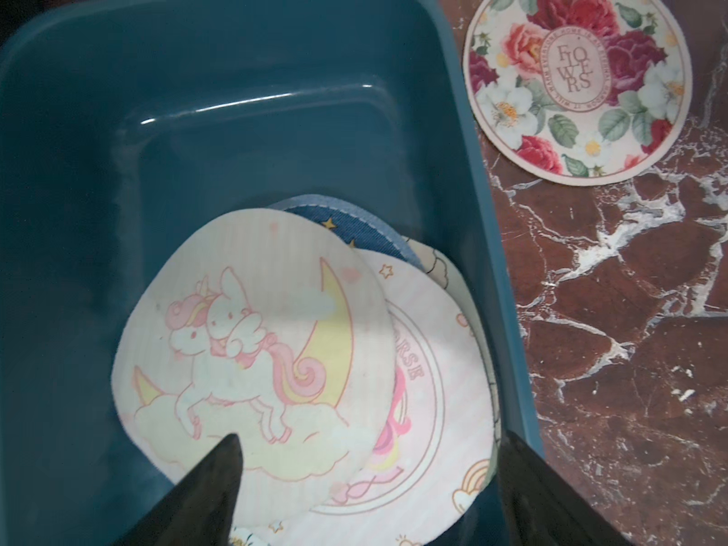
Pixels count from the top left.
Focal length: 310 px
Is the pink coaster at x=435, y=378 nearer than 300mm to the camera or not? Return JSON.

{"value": true}

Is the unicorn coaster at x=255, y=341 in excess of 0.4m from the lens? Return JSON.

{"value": false}

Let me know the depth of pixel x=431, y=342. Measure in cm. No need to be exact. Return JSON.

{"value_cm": 18}

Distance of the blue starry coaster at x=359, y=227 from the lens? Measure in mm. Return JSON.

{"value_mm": 206}

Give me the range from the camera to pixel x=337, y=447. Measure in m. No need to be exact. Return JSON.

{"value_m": 0.19}

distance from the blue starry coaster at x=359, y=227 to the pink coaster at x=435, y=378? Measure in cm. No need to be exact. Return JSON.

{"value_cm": 10}

